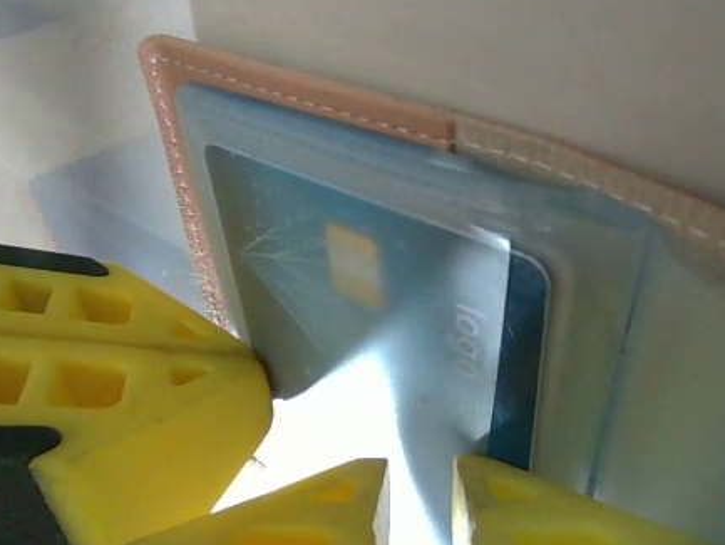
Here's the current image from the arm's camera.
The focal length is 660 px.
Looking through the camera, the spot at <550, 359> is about 78 millimetres away.
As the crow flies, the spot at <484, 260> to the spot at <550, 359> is 14 millimetres.
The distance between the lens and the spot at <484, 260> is 78 millimetres.
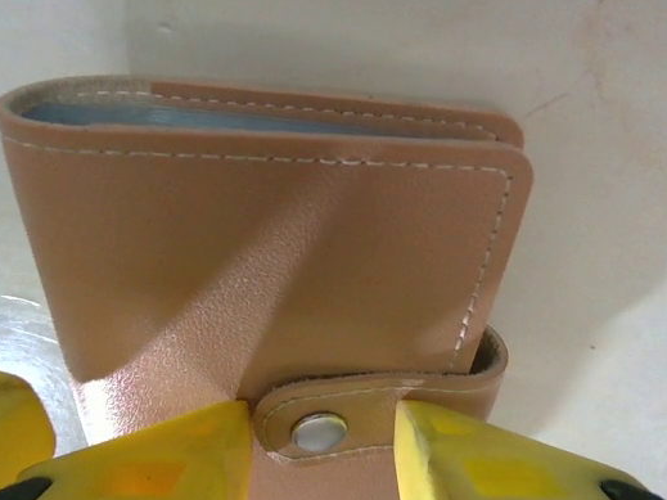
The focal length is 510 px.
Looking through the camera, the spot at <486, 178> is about 67 millimetres away.
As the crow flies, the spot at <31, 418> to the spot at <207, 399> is 29 millimetres.
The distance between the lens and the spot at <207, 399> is 88 millimetres.
